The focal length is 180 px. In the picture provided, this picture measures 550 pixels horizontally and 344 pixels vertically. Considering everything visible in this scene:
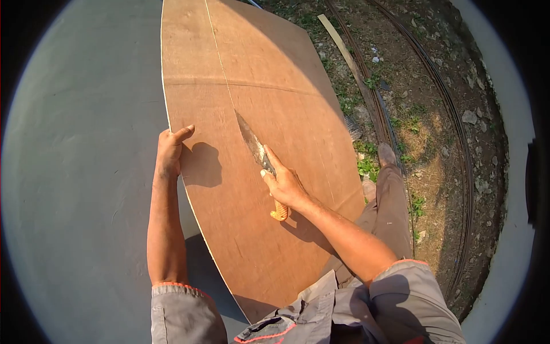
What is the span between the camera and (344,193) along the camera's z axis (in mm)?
865

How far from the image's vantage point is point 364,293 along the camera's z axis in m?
0.255

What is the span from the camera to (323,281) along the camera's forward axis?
1.768 ft

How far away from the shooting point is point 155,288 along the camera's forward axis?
23.6 centimetres

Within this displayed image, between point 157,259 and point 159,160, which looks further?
point 159,160

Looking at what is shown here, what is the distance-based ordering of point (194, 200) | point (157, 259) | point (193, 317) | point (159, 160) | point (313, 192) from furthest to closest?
point (313, 192) > point (194, 200) > point (159, 160) > point (157, 259) > point (193, 317)

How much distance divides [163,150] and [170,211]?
0.124m

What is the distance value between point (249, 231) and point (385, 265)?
13.21 inches

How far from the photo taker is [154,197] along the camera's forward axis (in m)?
0.297

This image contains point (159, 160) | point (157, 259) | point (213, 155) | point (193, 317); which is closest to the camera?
point (193, 317)

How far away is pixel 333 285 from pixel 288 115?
24.00 inches

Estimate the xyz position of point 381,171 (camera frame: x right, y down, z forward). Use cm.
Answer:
(65.7, -6.5, 89.4)

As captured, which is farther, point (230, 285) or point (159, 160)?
point (230, 285)

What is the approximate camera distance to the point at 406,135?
0.838 meters

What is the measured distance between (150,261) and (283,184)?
33.2 cm

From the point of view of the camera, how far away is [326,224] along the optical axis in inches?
13.74

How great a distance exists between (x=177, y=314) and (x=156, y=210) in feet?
0.661

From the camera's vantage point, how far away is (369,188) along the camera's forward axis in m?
1.030

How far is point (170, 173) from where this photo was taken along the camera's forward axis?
1.058 ft

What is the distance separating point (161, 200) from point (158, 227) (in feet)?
0.177

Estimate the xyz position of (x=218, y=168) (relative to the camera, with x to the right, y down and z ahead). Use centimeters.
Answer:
(-12.6, -3.4, 41.5)

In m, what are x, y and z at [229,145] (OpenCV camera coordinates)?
(-0.106, -0.097, 0.449)
